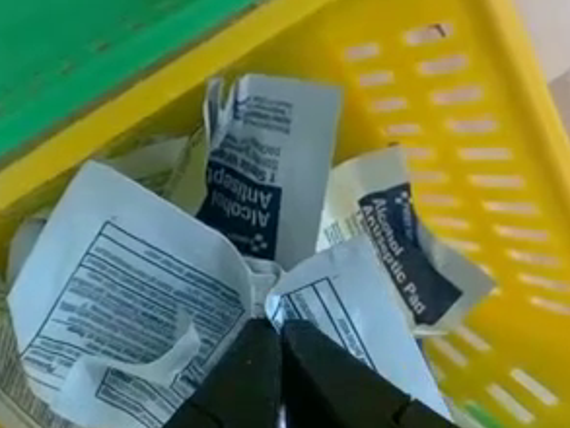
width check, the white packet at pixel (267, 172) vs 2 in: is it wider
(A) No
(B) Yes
A
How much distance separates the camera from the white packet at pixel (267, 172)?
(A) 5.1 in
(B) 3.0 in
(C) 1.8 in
A
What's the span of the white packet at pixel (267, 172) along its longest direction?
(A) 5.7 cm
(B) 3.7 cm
B
